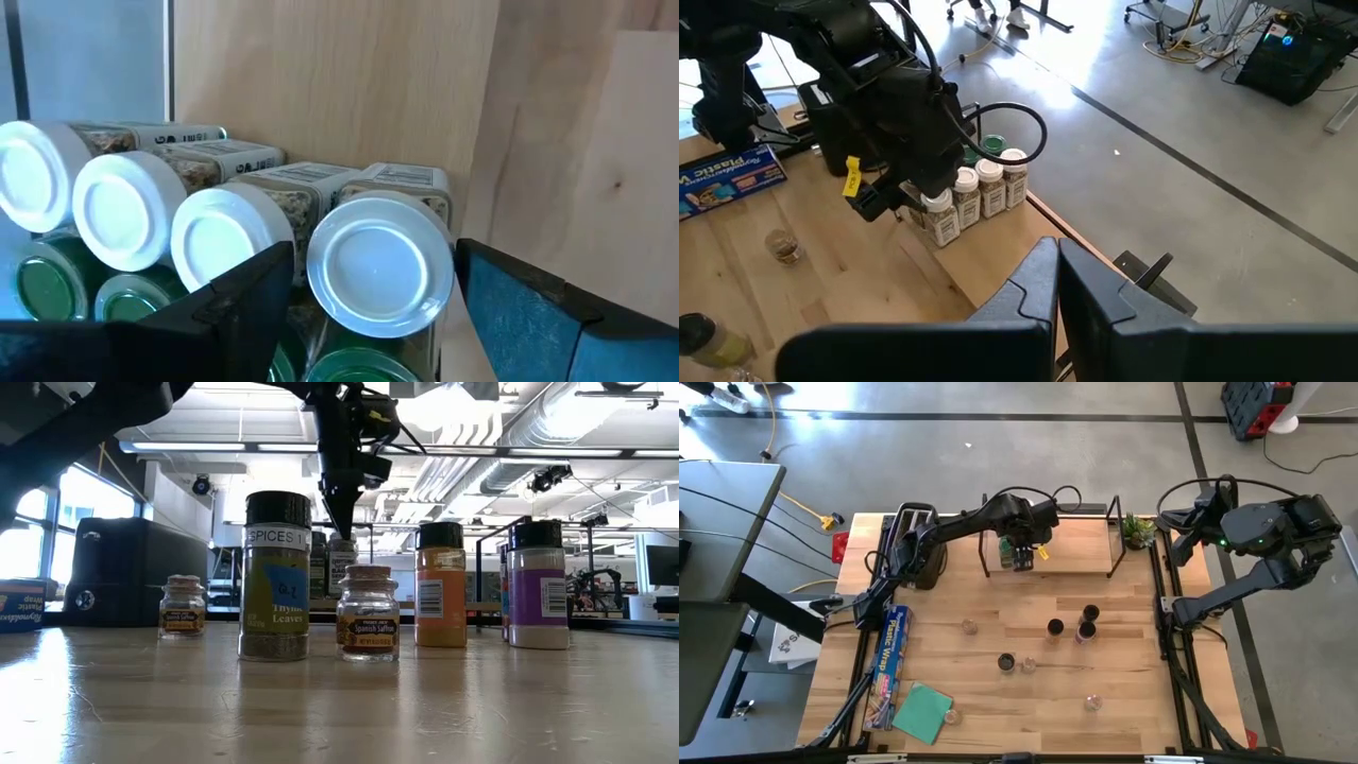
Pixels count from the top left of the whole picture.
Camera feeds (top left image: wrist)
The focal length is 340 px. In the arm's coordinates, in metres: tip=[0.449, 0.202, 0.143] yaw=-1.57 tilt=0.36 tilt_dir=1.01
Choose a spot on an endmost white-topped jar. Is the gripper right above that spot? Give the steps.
Endmost white-topped jar: at (378, 264)
Going straight down, the gripper lands at: (373, 253)
Offset right in the image ≈ 0.004 m
Offset up in the image ≈ 0.001 m
Image right, in the arm's axes = (cos(yaw), sin(yaw)) = (cos(-1.57), sin(-1.57)) = (0.001, -1.000)
Image up, in the arm's axes = (-sin(yaw), cos(yaw)) = (1.000, 0.001)
Move = offset right × image right + offset up × image up = 0.004 × (0.001, -1.000) + 0.001 × (1.000, 0.001) = (0.001, -0.004) m
Target = tip + move = (0.449, 0.202) + (0.001, -0.004) = (0.450, 0.198) m
Length of the move = √(0.001² + (-0.004)²) = 0.004 m
Lined up (within 0.02 m)? 0.004 < 0.02, so yes
